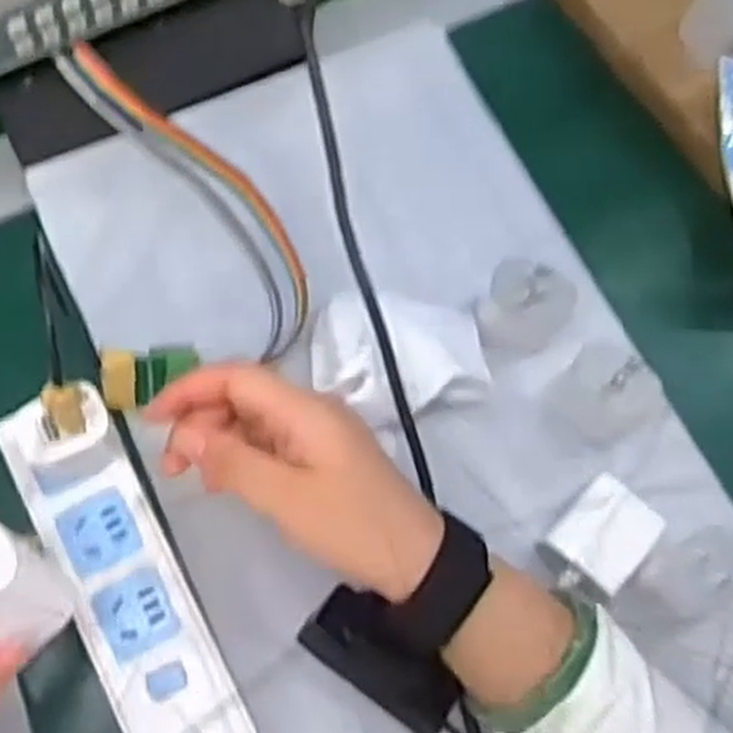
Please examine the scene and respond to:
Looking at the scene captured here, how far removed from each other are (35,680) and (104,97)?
284 millimetres

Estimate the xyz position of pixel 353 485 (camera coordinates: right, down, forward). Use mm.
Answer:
(-7, 49, 398)

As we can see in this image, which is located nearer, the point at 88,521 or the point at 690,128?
the point at 88,521

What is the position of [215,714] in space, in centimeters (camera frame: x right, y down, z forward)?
(-6.9, 15.6, 43.1)

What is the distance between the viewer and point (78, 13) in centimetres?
40.6

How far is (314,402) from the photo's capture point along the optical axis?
408mm

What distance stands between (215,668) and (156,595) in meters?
0.04

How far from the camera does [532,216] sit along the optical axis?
548 millimetres

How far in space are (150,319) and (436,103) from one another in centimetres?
21.3

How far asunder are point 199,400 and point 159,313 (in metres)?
0.12

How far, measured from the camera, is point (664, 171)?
564 millimetres

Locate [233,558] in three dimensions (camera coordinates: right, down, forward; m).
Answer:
(-0.066, 0.093, 0.466)

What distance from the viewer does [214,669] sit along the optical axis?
1.431 ft

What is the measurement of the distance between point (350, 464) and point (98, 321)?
19.2 cm

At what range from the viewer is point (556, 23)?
578mm

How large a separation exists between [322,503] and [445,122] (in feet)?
0.88

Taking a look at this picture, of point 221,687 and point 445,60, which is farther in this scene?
point 445,60

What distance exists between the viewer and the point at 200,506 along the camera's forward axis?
0.47 meters

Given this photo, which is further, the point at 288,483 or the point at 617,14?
the point at 617,14

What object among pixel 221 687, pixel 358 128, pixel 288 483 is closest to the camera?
pixel 288 483

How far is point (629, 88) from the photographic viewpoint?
1.876 feet

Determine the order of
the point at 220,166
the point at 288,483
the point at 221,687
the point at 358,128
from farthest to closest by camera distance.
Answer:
the point at 358,128 → the point at 220,166 → the point at 221,687 → the point at 288,483

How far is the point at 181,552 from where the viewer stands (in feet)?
1.54
